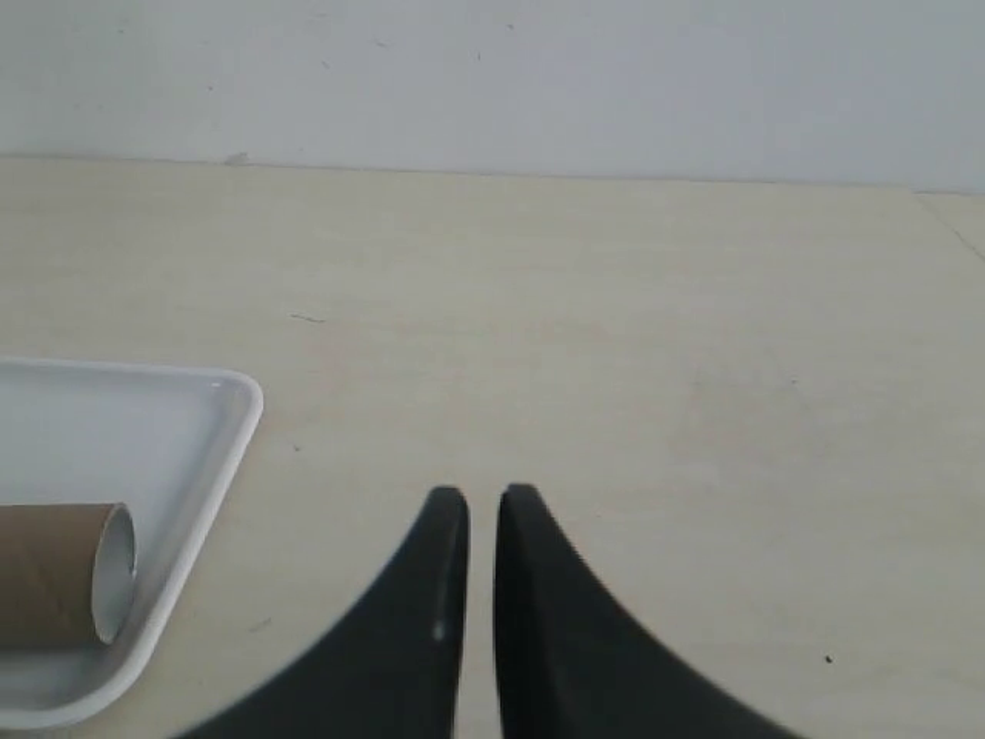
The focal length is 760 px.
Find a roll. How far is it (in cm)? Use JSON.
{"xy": [66, 555], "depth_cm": 25.5}
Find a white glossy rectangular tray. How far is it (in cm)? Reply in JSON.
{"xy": [145, 438], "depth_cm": 36.9}
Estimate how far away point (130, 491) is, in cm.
34.1
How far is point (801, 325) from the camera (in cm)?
46.2
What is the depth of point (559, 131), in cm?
61.7
